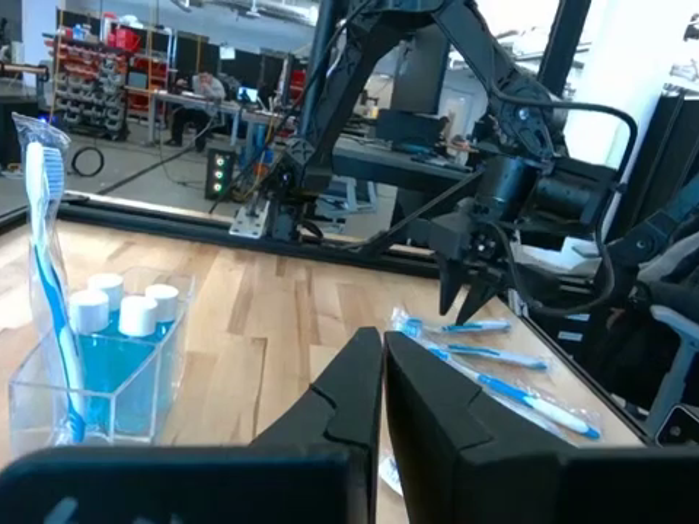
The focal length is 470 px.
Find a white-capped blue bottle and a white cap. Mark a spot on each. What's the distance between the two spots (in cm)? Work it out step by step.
White-capped blue bottle: at (107, 283), depth ≈ 32.9 cm
White cap: at (139, 306), depth ≈ 32.1 cm
Gap in the image plane ≈ 3.1 cm
Depth gap = 32.9 - 32.1 = 0.8 cm
Distance = sqrt(gap in the image plane^2 + depth gap^2) = sqrt(3.1^2 + 0.8^2) = 3.2 cm
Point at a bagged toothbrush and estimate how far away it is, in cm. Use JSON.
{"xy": [45, 140], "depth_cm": 24.6}
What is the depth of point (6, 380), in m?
0.371
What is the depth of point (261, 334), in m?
0.522
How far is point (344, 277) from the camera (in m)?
0.734
